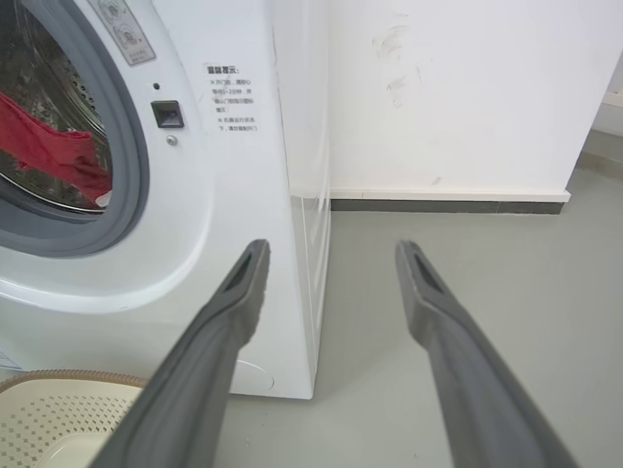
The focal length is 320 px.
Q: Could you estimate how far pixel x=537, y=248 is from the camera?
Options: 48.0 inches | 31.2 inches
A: 31.2 inches
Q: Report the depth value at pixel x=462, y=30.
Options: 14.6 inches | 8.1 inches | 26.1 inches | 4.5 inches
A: 26.1 inches
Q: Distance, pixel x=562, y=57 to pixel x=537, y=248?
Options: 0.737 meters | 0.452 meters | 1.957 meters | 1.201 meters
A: 0.452 meters
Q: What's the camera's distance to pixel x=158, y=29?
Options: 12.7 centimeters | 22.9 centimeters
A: 22.9 centimeters
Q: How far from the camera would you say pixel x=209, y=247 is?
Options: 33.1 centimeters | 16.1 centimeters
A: 33.1 centimeters
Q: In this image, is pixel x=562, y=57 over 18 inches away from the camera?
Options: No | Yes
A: Yes
